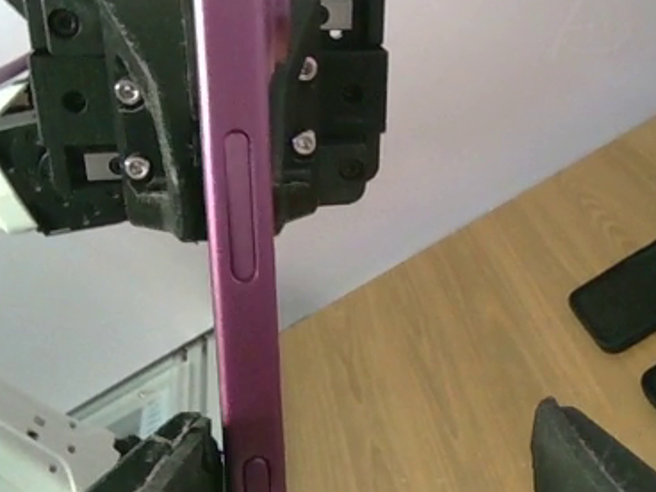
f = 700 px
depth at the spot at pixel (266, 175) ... 8.2 cm
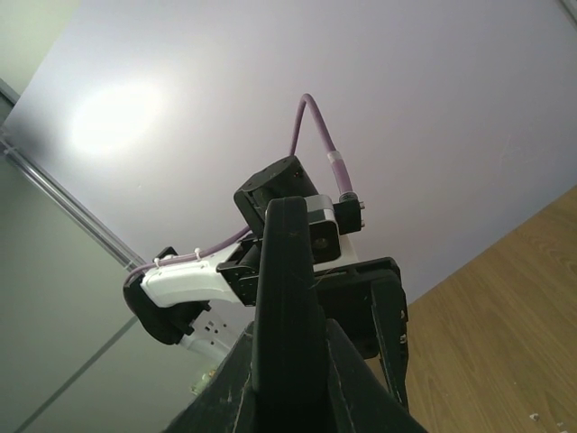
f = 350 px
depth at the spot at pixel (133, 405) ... 106.7 cm
